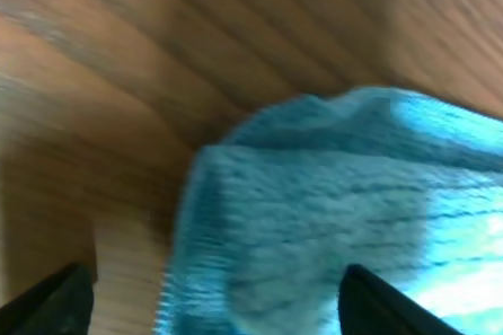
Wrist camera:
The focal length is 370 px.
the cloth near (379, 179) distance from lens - 0.13 m
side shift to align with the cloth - right by 0.06 m
